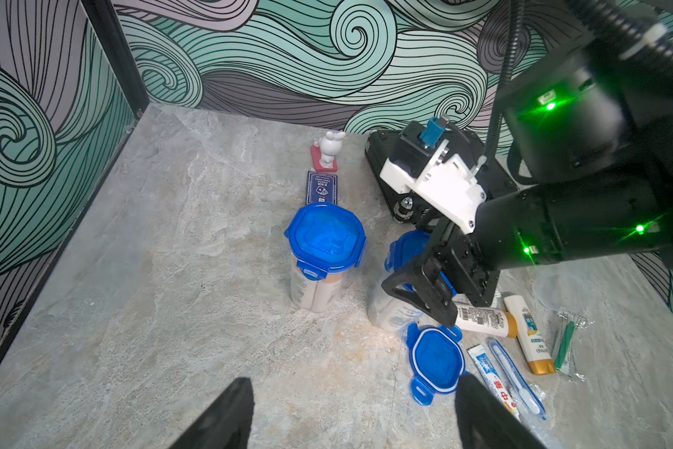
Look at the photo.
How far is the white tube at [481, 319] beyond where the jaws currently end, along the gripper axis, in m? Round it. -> Approximately 0.26 meters.
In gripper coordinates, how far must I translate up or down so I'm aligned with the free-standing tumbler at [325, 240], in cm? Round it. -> The up/down offset of the free-standing tumbler at [325, 240] from the tool axis, in the end effector's frame, is 4 centimeters down.
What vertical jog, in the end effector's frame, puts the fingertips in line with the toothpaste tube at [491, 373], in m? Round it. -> The up/down offset of the toothpaste tube at [491, 373] from the tool axis, in gripper coordinates, is 0.26 meters down.
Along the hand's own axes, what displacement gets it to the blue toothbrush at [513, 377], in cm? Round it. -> In the end effector's own frame, reaching the blue toothbrush at [513, 377] takes a move of 24 centimeters to the right, 26 centimeters down and 20 centimeters forward.
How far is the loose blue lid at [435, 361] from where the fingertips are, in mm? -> I estimate 327 millimeters.
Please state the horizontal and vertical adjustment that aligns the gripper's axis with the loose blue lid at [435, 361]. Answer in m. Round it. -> Aligning the claw with the loose blue lid at [435, 361] in the gripper frame takes 0.12 meters to the right and 0.23 meters down.
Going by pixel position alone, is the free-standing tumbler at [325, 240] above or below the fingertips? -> In the photo, the free-standing tumbler at [325, 240] is above the fingertips.
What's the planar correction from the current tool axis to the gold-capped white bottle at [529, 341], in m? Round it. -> To center the gold-capped white bottle at [529, 341] on the tool axis, the gripper moves 0.29 meters to the right and 0.24 meters down.
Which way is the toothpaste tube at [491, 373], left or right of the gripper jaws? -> For the toothpaste tube at [491, 373], it's right.
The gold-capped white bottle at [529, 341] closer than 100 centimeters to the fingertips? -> Yes
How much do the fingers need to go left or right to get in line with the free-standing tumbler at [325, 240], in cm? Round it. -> For the free-standing tumbler at [325, 240]: 3 centimeters to the left.
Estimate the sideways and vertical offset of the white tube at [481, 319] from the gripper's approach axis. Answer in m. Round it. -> To center the white tube at [481, 319] on the tool axis, the gripper moves 0.21 meters to the right and 0.21 meters down.
